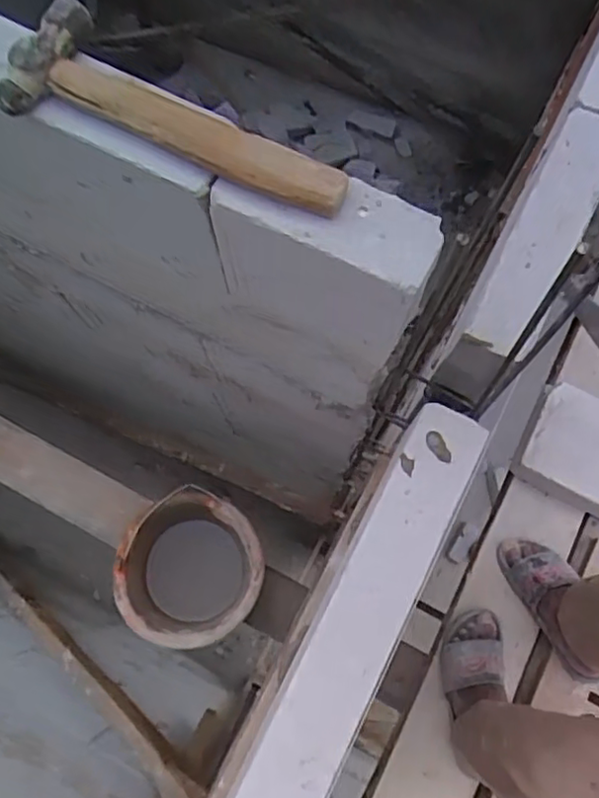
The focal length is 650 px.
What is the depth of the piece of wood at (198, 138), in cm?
50.8
